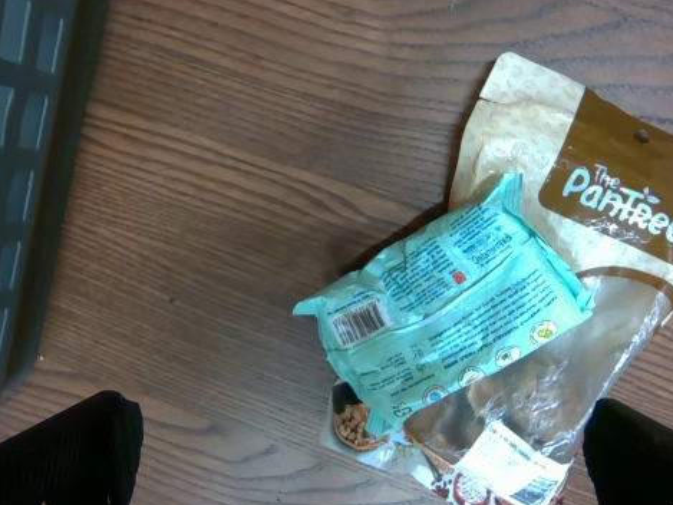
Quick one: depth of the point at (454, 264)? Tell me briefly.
That's 21.2 cm.
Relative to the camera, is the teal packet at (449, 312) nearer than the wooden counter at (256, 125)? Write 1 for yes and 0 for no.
1
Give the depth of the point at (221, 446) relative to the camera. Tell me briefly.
I'd say 29.0 cm.
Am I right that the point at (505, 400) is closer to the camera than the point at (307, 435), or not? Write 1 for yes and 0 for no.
1
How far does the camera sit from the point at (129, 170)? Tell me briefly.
About 27.5 cm from the camera.
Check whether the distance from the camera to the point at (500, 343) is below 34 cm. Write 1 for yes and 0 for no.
1
